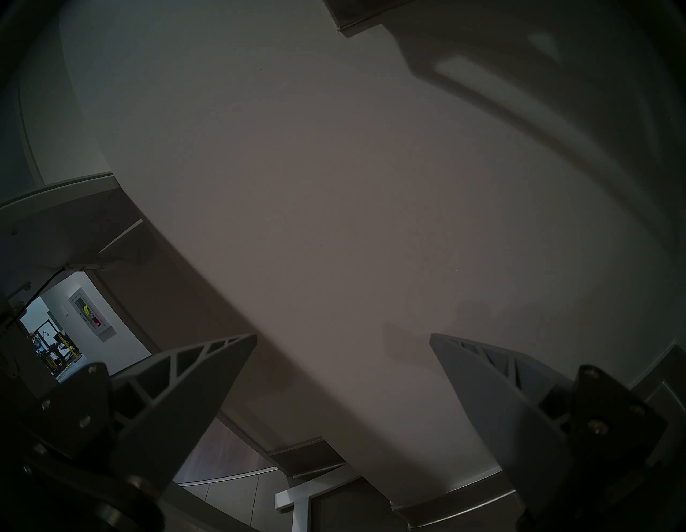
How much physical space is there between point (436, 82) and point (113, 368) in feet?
13.69

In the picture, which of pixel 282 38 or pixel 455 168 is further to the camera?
pixel 455 168

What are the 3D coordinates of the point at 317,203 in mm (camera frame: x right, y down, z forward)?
(-26, -67, 273)

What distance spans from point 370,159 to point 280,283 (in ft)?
0.56

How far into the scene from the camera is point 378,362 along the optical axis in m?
0.36

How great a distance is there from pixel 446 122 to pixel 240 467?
4.722 ft

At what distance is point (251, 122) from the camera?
240 millimetres

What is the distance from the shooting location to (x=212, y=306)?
1.039 ft

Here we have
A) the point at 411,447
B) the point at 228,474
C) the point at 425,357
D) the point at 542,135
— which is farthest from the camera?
the point at 228,474

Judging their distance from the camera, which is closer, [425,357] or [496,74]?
[496,74]

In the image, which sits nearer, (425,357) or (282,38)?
(282,38)

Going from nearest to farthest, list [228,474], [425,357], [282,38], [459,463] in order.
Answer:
[282,38] < [425,357] < [459,463] < [228,474]

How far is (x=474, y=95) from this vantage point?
0.772ft

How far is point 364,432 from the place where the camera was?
0.42 meters

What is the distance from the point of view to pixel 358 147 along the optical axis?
9.97 inches

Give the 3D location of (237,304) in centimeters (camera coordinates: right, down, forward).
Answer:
(-13.0, 4.6, 31.6)

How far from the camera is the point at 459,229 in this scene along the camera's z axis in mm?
288

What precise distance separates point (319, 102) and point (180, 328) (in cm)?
65.4

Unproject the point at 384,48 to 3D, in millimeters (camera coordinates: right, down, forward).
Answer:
(40, -206, 218)

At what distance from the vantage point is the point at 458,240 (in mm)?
294

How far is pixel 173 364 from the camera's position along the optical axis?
0.237 ft

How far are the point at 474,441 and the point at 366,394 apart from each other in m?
0.27

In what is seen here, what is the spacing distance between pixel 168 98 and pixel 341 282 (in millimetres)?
270
